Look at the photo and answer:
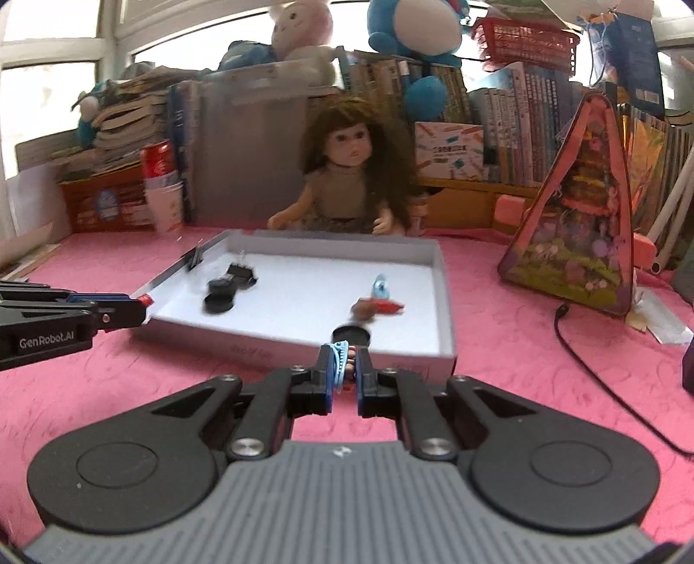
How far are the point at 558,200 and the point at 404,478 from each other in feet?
1.226

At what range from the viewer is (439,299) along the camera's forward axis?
32.0 cm

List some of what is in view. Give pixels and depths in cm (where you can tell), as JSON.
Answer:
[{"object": "black cable", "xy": [602, 381]}, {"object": "blue hair clip", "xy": [339, 362]}, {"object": "nut", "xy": [363, 307], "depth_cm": 30.7}, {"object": "grey shallow tray", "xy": [445, 295], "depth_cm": 29.2}]

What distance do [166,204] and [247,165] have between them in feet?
0.553

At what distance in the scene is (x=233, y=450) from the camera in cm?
5.5

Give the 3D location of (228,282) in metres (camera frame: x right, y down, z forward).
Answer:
(-0.127, 0.006, 0.340)

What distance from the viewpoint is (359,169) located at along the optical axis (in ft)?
1.492

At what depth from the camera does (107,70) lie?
2.113 ft

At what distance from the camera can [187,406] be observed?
7.3 cm

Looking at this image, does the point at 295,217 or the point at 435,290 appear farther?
the point at 295,217

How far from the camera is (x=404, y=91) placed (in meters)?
0.508

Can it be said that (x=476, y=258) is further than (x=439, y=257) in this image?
Yes

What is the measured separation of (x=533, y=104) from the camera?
44.6 centimetres

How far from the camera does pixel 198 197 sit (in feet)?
1.913

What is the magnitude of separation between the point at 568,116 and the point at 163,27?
1.055 metres

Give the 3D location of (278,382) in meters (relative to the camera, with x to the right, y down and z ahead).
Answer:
(-0.019, 0.031, 0.089)

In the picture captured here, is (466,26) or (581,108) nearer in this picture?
(581,108)

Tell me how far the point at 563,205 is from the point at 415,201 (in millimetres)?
225
